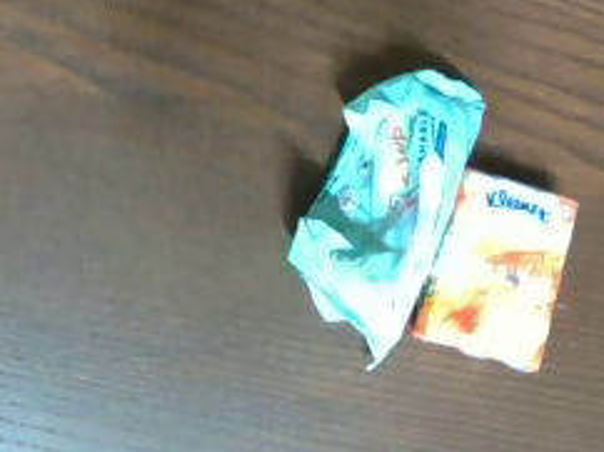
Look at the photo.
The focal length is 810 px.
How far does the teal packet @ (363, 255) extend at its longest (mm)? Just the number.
106

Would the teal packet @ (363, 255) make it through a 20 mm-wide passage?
No

